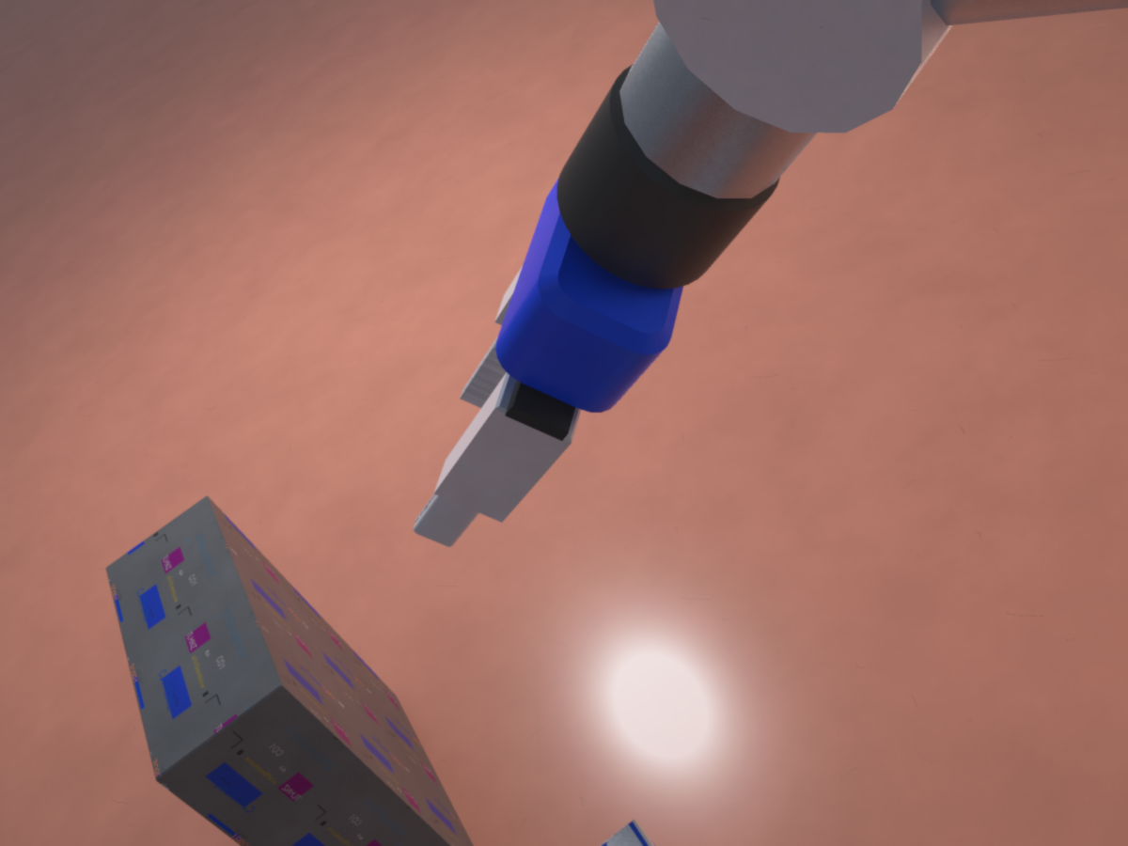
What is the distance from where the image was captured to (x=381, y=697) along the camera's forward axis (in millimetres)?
675

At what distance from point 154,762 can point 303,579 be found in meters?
0.370

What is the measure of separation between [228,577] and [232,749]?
9.2 centimetres

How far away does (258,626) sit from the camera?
515 mm

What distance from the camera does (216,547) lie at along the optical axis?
0.569m

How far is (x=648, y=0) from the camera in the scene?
130.7 centimetres

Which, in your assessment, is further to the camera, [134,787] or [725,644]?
[134,787]

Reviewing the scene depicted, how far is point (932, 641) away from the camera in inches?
23.59

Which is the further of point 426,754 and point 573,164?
point 426,754

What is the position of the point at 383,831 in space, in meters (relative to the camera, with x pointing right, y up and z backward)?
(-0.086, -0.194, -0.548)

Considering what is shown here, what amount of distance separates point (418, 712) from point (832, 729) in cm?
26.0

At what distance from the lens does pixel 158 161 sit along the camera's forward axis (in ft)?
5.344

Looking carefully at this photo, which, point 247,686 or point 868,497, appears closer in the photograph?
point 247,686

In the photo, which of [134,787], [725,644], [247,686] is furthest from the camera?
[134,787]

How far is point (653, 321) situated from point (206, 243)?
1127 mm

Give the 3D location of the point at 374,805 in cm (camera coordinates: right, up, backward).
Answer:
(-8.8, -17.8, -53.8)

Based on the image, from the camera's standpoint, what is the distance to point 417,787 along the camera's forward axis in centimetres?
59.8

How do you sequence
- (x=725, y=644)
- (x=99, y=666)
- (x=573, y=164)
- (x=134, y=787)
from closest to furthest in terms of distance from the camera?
(x=573, y=164), (x=725, y=644), (x=134, y=787), (x=99, y=666)

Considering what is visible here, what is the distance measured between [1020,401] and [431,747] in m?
0.406

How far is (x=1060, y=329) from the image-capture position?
0.710m

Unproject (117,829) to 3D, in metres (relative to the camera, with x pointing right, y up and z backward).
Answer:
(-0.291, -0.265, -0.753)

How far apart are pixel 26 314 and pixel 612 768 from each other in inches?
43.91

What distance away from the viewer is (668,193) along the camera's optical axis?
30.3 centimetres
